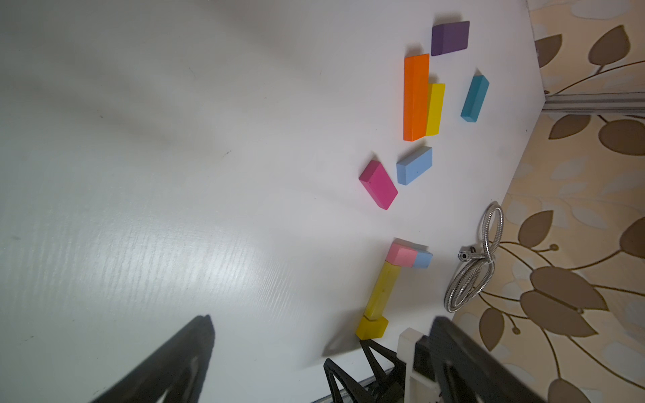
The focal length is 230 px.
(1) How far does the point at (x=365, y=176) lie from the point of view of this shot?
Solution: Its depth is about 264 mm.
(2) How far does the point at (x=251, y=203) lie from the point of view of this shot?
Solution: Its depth is about 199 mm.
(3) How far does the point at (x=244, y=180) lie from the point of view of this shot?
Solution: Its depth is about 189 mm.
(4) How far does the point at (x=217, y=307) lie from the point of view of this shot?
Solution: Its depth is about 207 mm.
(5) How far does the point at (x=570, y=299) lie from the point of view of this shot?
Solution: Its depth is about 544 mm.
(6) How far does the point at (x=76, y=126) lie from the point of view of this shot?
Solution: Its depth is about 126 mm.
